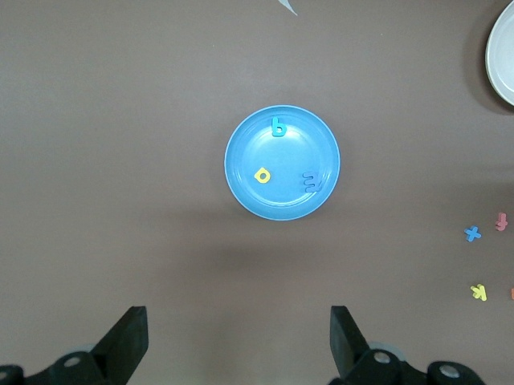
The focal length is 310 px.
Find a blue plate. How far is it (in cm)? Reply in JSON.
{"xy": [283, 162], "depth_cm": 54.7}
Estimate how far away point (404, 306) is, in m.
0.603
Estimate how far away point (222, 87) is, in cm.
53.0
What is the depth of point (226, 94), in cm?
53.3
